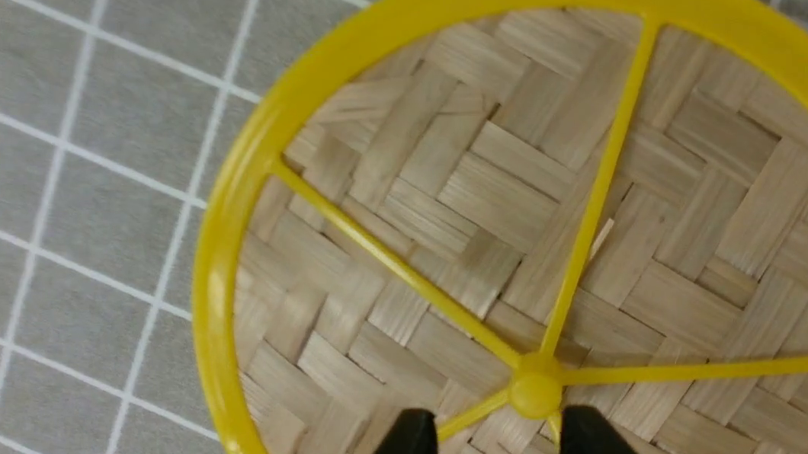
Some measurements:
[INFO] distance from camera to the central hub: 0.191 meters
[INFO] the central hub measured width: 0.014 meters
